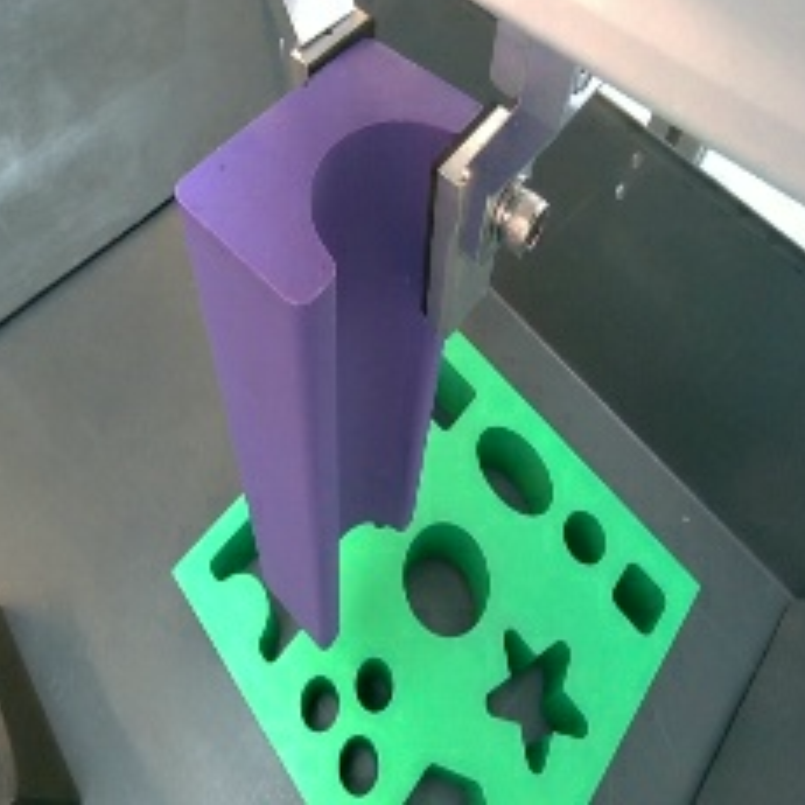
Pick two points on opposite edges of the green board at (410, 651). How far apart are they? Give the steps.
Physical span ≈ 23.8 cm
Opposite edges: (278, 752), (615, 496)
Span in pixels = sqrt((615 - 278)^2 + (752 - 496)^2) = 423 px
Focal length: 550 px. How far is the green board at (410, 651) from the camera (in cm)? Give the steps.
Distance from the camera = focal length * physical span / span in pixels = 550 * 23.8 / 423 = 30.9 cm
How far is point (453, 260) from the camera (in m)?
0.124
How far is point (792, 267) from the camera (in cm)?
31.5
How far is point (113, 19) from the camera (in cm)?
47.7
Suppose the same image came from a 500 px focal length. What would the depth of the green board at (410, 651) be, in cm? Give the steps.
Distance from the camera = focal length * physical span / span in pixels = 500 * 23.8 / 423 = 28.1 cm
